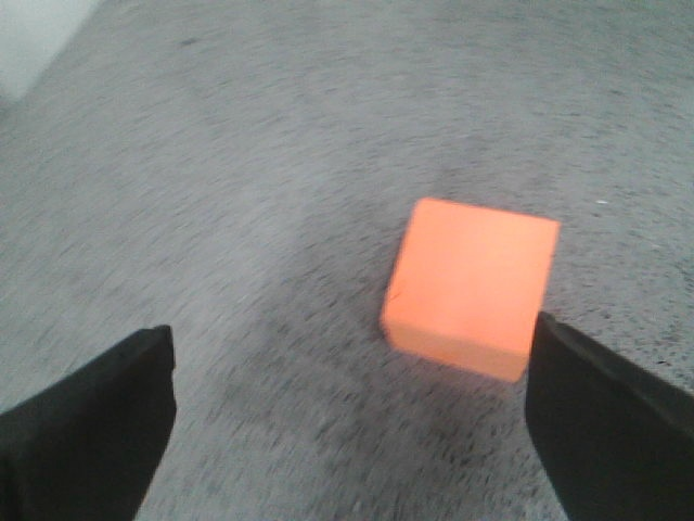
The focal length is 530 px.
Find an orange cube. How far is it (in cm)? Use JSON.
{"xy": [466, 290], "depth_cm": 22.3}
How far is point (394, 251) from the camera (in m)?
0.303
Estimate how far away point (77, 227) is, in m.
0.359
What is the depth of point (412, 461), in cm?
25.6
